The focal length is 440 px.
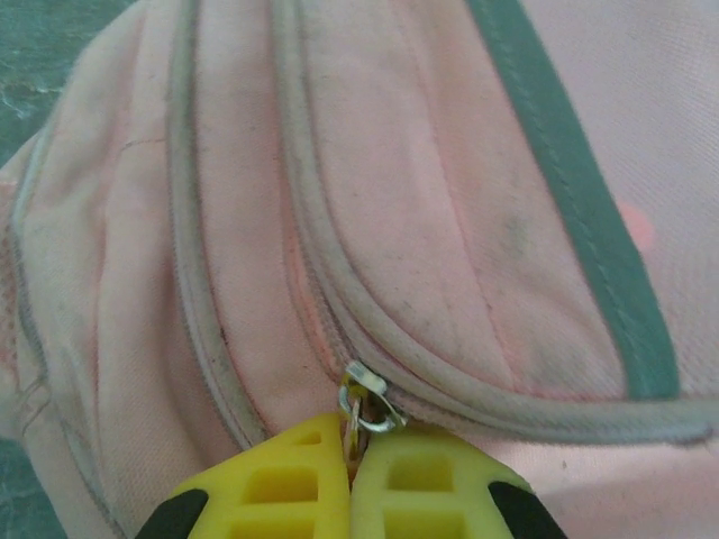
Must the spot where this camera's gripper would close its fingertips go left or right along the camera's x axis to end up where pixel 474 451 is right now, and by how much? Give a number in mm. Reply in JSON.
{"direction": "right", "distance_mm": 19}

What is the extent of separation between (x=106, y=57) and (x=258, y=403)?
0.135 meters

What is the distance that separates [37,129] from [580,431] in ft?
0.880

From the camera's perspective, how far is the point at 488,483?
6.4 centimetres

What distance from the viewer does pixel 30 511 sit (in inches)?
6.14

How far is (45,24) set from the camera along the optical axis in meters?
0.256

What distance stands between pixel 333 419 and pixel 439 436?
0.068 ft

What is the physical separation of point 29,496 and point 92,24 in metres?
0.257

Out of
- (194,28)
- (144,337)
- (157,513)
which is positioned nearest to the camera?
(157,513)

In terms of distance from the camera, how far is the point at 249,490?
0.067m

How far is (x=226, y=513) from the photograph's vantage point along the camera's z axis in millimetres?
59

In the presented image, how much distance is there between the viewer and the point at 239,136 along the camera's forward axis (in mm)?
127

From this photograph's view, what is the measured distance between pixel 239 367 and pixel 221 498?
45 millimetres

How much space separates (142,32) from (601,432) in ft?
0.587

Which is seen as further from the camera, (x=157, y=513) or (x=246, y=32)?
(x=246, y=32)

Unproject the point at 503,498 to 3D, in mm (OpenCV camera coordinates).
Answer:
(21, 31, 60)

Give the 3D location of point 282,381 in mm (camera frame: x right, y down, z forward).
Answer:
(-17, 26, 104)

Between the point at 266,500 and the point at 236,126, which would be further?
the point at 236,126

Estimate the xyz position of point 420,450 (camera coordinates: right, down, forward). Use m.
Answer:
(0.011, 0.030, 0.073)

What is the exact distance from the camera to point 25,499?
15.7 cm

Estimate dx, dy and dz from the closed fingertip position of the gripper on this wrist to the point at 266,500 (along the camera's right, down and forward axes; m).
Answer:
(-0.015, 0.003, -0.022)

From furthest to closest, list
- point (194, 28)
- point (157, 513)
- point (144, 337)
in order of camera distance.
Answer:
point (194, 28) → point (144, 337) → point (157, 513)

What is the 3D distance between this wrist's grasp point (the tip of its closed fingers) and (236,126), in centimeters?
9.1

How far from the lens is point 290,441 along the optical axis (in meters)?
0.077

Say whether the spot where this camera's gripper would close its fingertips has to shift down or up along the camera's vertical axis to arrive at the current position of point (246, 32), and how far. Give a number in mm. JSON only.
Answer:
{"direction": "up", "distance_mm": 109}

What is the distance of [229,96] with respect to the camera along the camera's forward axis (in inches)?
5.16

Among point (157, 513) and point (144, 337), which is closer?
point (157, 513)
